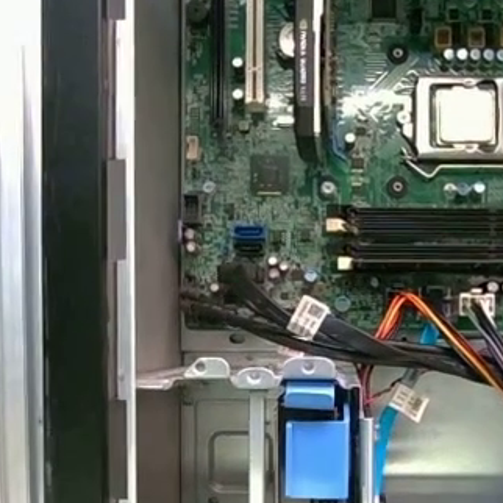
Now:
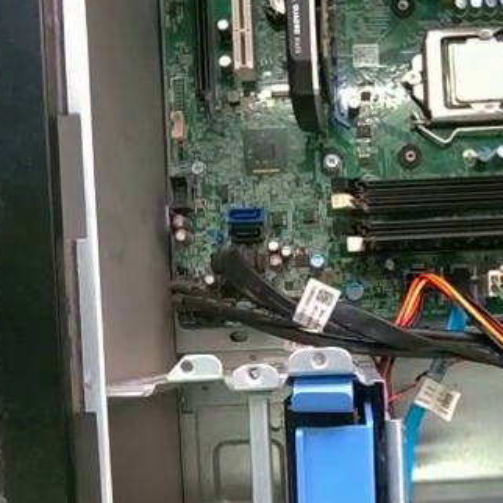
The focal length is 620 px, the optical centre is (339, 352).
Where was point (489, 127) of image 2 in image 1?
[468, 165]
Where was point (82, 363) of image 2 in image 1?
[116, 359]
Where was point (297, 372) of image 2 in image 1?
[290, 376]
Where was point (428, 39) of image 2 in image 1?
[419, 85]
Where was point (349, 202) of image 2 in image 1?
[341, 226]
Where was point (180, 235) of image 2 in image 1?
[190, 246]
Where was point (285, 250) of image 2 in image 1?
[282, 265]
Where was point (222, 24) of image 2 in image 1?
[237, 61]
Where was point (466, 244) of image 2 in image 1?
[442, 268]
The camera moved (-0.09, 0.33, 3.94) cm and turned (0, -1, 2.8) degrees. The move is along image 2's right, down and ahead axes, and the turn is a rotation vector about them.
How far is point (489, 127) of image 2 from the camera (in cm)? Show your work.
Match in image 1: (468, 165)
Lens distortion: small
With the camera's turn undone = (468, 165) rotated by (0, 1, -2.8) degrees = (470, 158)
Shift in y = 158 - 127 = 31 px
Pixels from centre = 158 - 352 = -194 px
Depth = (focal length * move down - pixels from centre * move ahead) / shift = (620 * 0.33 - (-194) * 3.94) / 31 = (204.6 - (-764.36)) / 31 = 968.96 / 31 = 31.3 cm
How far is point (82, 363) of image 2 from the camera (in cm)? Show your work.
Match in image 1: (116, 359)
Lens distortion: small
With the camera's turn undone = (116, 359) rotated by (0, 1, -2.8) degrees = (129, 370)
Shift in x = 129 - 82 = 47 px
Pixels from centre = 129 - 339 = -210 px
Depth = (focal length * move right - pixels from centre * move ahead) / shift = (620 * (-0.09) - (-210) * 3.94) / 47 = (-55.8 - (-827.4)) / 47 = 771.6 / 47 = 16.4 cm
